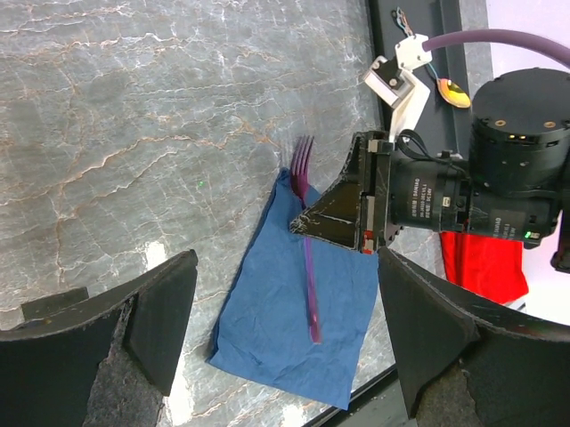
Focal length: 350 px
Q1. How far off is the slim fork at pixel (309, 285) from whoever took this picture? Report lengths in m.
A1. roughly 0.369 m

Q2. What's the camera depth reading for the navy paper napkin at pixel (267, 320)? Report lengths in m.
A2. roughly 0.332 m

Q3. Work out how far the spot at pixel (130, 405) is from the camera's viewpoint. Report lengths in m.
A3. roughly 0.088 m

